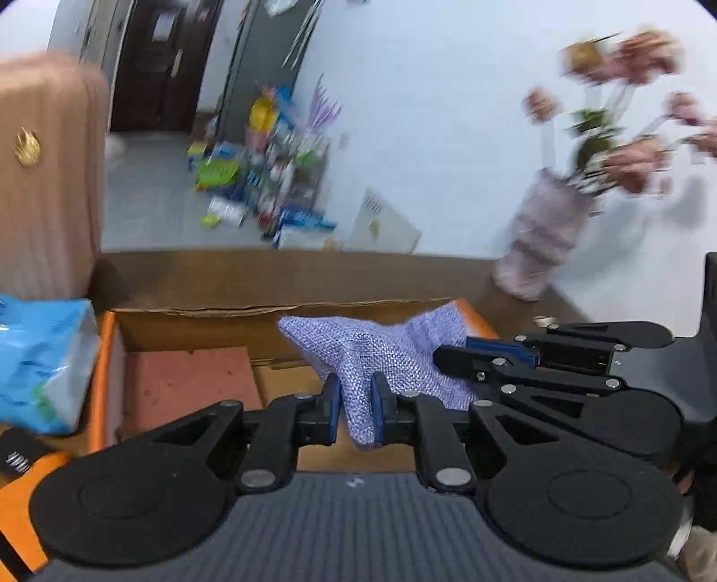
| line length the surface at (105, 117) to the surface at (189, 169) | 2.92 m. |
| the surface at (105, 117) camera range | 0.23 m. |
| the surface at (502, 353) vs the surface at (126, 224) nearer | The surface at (502, 353). |
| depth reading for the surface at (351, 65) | 1.58 m. |
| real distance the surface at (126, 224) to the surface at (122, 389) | 2.13 m. |
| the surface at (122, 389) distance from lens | 0.18 m. |
